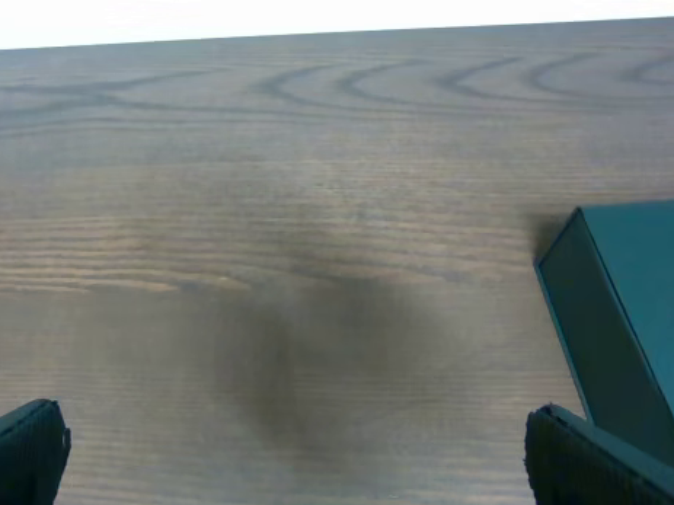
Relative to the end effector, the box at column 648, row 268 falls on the right.
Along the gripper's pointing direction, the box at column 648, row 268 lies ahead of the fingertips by 7.5 in.
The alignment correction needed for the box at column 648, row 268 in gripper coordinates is 8.6 in to the right and 2.4 in down.
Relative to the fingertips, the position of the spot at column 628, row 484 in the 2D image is lower.
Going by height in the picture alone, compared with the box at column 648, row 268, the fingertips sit lower.
